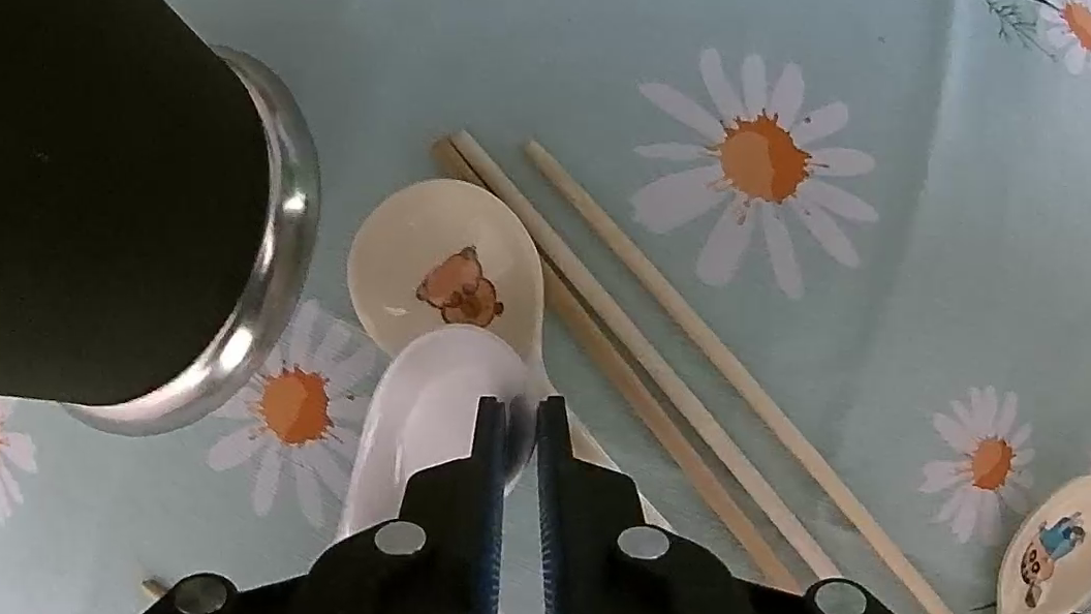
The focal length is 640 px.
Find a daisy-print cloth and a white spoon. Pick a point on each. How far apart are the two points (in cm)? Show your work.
Daisy-print cloth: pixel (903, 139), depth ≈ 15.1 cm
White spoon: pixel (438, 255), depth ≈ 14.7 cm
Difference in the image plane ≈ 12.8 cm
Depth difference = 15.1 - 14.7 = 0.4 cm
Distance = sqrt(difference in the image plane^2 + depth difference^2) = sqrt(12.8^2 + 0.4^2) = 12.8 cm
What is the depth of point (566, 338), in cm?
14.6
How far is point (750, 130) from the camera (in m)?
0.155
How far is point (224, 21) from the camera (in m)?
0.179
